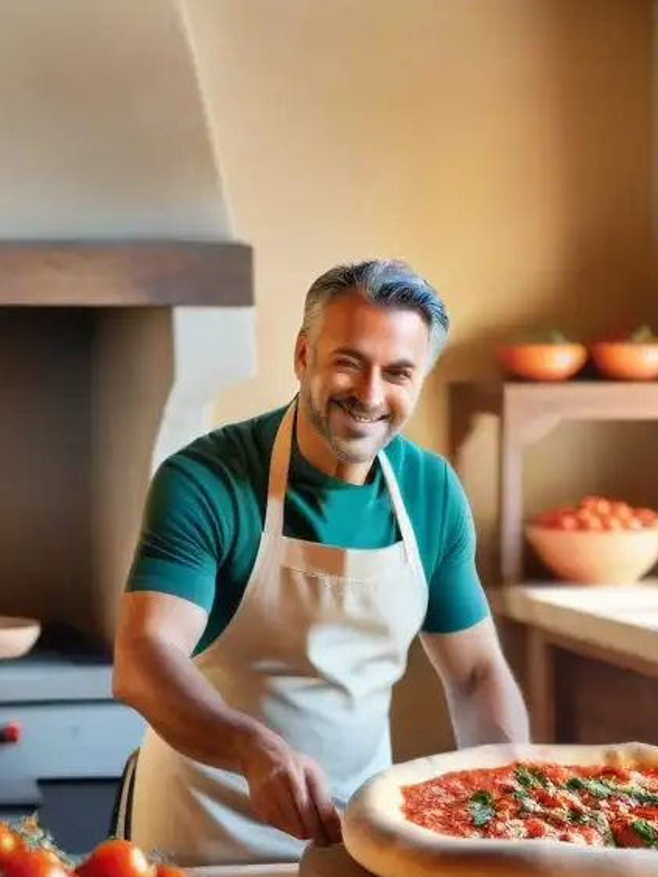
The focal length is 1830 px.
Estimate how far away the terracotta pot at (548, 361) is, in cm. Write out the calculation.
Opposite edges: (500, 361), (586, 361)
Actual size ≈ 19.9 cm
Apparent size = 586 - 500 = 86 px
Depth = focal length * actual size / apparent size = 1830 * 19.9 / 86 = 423.5 cm
